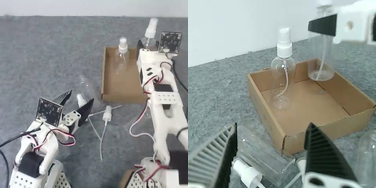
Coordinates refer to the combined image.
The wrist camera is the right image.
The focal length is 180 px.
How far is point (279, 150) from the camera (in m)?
0.242
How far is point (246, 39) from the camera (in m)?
0.465
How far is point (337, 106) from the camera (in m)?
0.301
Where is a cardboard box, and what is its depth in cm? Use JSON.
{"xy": [266, 110], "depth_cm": 24.4}
